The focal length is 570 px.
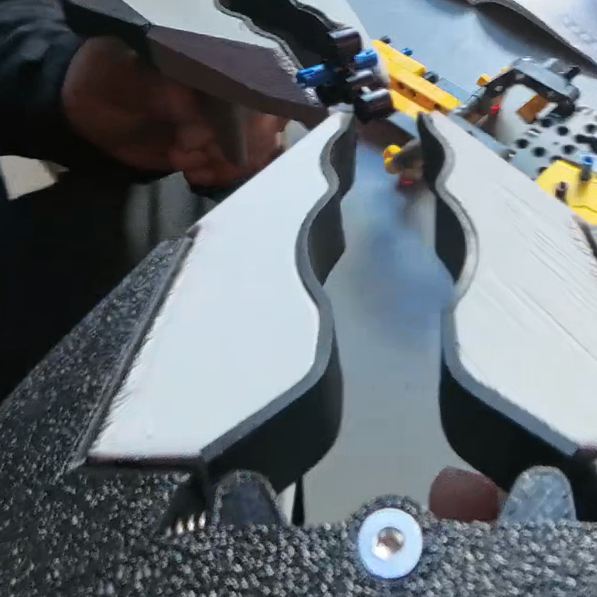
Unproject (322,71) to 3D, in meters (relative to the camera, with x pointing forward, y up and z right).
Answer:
(0.144, 0.061, 0.006)

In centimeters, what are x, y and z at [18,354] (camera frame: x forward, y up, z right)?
(26.6, -1.7, -11.0)

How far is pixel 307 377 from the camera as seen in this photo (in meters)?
0.075

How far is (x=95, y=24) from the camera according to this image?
0.185 m

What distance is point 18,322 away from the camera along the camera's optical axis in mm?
271

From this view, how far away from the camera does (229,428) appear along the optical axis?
7.2cm

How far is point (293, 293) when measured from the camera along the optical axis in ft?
0.283

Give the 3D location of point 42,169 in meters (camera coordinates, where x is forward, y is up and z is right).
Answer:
(0.358, 0.081, -0.147)

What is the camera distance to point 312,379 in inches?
2.96

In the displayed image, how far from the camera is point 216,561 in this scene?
2.29 inches

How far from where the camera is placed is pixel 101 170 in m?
0.322

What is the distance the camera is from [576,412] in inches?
2.64
